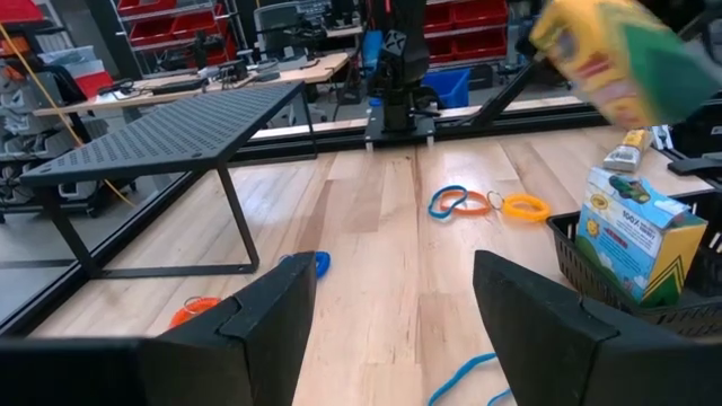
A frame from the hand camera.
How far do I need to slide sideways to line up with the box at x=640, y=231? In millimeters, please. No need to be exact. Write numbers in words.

One hundred sixty-four millimetres right

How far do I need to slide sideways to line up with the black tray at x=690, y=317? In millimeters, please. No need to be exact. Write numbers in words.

Two hundred six millimetres right

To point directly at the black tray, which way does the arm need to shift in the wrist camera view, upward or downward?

Down

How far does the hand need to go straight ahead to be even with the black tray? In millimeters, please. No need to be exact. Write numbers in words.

One hundred five millimetres

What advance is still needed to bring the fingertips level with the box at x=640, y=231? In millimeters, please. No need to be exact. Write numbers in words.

One hundred thirteen millimetres

